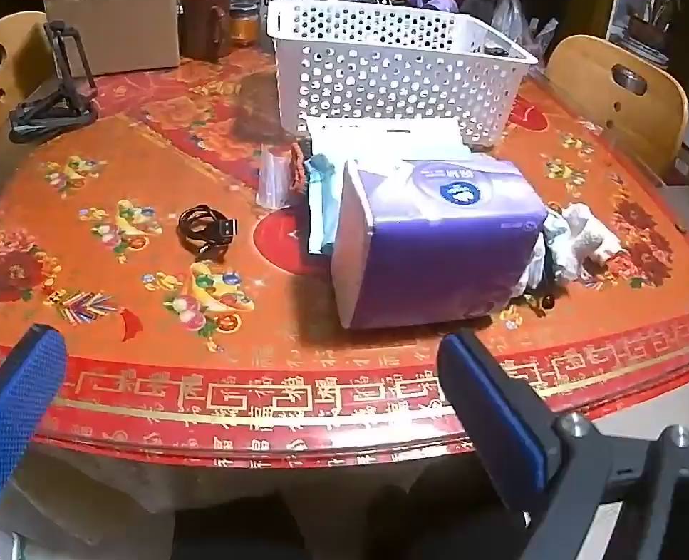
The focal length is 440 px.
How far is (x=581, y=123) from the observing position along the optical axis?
0.615 meters

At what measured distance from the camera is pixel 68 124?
419 millimetres

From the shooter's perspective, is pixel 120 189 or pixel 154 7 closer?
pixel 120 189

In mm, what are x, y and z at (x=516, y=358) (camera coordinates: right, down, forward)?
(125, 59, 298)

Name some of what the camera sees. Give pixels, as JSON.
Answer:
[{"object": "black cable coil", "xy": [204, 230]}]

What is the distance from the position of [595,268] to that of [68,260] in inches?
18.18

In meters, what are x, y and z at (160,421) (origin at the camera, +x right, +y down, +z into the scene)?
(-0.101, 0.086, 0.231)

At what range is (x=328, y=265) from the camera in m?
0.340

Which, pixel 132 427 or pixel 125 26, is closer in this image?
pixel 132 427

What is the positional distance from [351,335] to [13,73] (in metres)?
0.713

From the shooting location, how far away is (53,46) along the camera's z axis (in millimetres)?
355

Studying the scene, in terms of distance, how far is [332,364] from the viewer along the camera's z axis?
0.912 feet

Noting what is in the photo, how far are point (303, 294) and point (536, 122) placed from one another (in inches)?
19.02

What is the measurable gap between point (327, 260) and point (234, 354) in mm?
111

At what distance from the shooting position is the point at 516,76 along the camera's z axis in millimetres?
418

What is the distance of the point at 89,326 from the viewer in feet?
0.862

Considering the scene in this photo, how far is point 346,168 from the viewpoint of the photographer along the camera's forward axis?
0.257 meters

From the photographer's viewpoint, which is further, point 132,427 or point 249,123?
point 249,123
